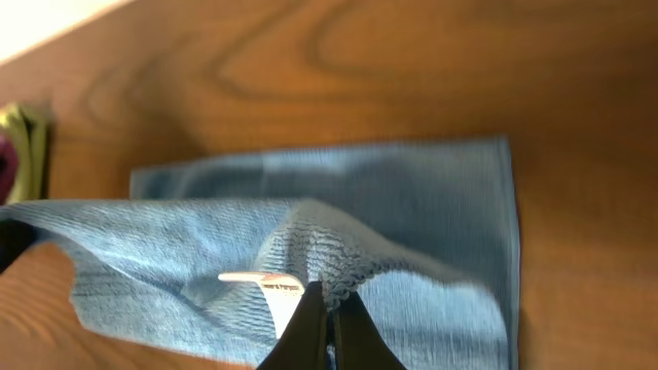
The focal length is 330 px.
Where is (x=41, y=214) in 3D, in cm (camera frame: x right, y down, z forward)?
(-18.3, 2.0, 21.3)

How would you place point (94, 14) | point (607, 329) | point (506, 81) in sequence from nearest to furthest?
point (607, 329), point (506, 81), point (94, 14)

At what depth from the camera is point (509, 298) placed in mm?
149

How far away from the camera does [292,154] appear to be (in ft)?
0.707

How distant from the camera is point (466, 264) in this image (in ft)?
0.518

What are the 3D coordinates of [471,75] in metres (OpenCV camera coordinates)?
(0.073, -0.054, 0.167)

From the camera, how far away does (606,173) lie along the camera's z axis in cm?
13.7

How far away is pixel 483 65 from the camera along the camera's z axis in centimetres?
16.4

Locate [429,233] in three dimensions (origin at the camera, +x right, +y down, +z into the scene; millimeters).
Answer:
(52, 25, 168)

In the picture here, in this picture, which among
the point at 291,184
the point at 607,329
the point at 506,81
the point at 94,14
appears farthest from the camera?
the point at 94,14

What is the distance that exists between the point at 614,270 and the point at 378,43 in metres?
0.156

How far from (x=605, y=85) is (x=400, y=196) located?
100mm

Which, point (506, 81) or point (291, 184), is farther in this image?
point (291, 184)

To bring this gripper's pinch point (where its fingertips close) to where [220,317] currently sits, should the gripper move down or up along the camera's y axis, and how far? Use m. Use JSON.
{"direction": "down", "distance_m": 0.052}

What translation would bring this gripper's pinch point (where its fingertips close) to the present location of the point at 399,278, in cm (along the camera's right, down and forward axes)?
(3.7, 1.3, 7.3)

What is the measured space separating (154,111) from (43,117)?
0.731ft

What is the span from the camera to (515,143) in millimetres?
154

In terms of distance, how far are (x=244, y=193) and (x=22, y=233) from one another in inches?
5.51

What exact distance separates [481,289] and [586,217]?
0.174 feet

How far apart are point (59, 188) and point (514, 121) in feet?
1.450

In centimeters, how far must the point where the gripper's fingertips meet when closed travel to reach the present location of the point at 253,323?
12.9

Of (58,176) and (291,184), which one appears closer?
(291,184)

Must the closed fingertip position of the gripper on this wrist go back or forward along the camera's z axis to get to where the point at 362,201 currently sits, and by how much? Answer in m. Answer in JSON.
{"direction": "forward", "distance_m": 0.094}

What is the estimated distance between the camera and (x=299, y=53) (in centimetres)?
22.1

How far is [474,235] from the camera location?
15.8 cm

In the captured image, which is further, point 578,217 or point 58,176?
point 58,176

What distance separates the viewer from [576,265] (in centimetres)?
13.9
